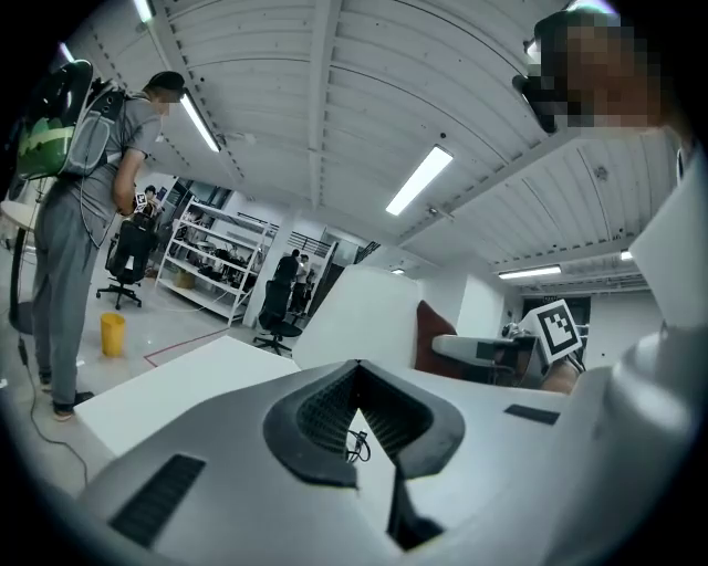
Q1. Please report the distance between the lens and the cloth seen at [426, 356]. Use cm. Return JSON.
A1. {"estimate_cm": 20.3}

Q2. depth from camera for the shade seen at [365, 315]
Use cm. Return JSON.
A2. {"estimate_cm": 22.0}

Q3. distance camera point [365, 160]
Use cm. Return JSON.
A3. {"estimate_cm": 196.6}

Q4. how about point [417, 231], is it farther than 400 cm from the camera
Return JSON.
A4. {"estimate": false}

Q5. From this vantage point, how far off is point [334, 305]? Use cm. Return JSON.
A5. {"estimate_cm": 23.7}

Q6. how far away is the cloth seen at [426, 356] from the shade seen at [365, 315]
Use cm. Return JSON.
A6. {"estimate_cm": 10.0}

